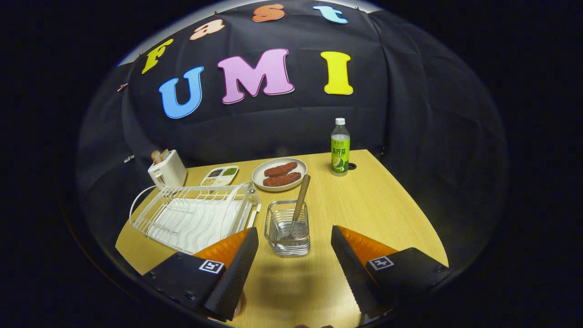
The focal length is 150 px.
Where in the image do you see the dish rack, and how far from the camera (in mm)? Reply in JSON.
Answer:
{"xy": [193, 216], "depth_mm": 366}

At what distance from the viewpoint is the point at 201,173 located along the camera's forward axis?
0.643 meters

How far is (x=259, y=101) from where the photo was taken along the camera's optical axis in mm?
609

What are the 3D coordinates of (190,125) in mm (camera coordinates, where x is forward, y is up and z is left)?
(610, 272, 551)

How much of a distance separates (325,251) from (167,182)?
2.069 ft

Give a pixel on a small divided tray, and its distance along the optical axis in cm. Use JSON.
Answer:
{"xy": [220, 175], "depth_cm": 56.8}

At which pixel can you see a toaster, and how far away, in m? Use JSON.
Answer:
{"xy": [167, 169], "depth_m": 0.439}

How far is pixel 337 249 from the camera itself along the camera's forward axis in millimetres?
113

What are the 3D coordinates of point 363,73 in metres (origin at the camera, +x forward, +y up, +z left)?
(0.555, 0.579, -0.358)

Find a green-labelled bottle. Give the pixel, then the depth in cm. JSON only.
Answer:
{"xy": [340, 147], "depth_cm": 41.9}

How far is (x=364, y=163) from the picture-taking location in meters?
0.522

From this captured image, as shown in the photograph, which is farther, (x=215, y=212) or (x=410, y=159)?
(x=410, y=159)

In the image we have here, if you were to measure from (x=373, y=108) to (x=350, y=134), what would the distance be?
224 mm

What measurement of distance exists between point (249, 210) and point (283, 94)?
0.575 m

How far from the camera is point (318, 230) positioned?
30.4 cm

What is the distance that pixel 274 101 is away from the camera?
0.616 metres

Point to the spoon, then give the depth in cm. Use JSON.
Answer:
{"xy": [298, 207], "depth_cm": 26.8}

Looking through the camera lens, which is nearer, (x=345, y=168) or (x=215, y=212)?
(x=215, y=212)

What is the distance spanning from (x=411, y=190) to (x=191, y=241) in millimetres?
1025

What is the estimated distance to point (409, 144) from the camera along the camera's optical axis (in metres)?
0.615

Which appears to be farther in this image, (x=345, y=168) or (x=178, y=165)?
(x=178, y=165)

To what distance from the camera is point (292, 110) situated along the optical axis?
64.6 centimetres

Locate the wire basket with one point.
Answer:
(285, 228)
